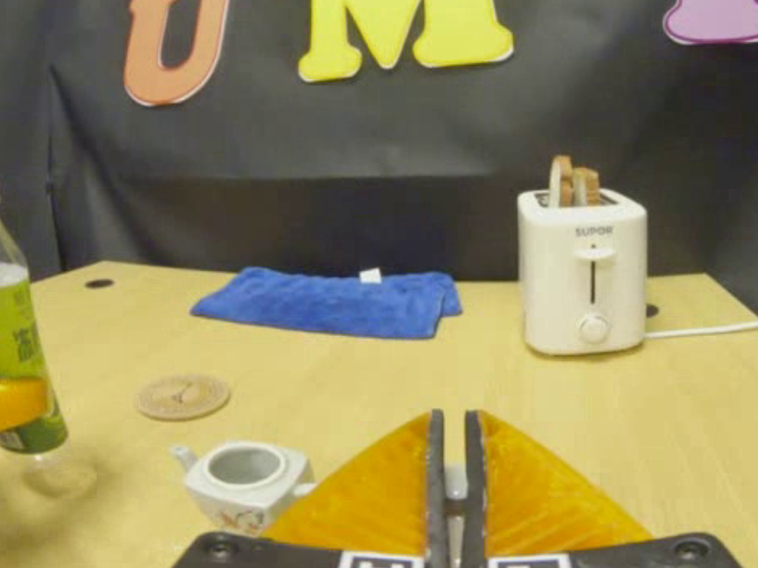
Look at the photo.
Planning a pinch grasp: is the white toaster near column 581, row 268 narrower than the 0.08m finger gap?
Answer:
No
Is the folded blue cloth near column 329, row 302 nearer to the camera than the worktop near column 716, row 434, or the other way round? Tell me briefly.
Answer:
Going with the worktop.
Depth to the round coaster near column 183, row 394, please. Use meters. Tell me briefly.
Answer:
It's about 0.423m away.
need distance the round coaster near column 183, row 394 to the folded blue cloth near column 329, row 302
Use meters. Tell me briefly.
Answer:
It comes to 0.288m.
